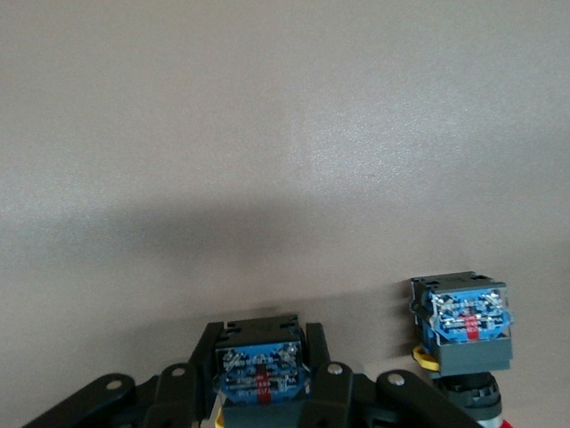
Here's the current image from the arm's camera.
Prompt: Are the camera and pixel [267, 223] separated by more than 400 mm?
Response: no

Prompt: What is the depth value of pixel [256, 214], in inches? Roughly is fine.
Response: 7 in

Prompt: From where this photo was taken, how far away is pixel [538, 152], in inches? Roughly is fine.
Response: 7 in

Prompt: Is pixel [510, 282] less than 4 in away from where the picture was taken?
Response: no

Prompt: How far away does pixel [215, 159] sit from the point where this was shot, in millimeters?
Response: 173 mm

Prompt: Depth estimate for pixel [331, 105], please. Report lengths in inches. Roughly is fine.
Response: 7 in

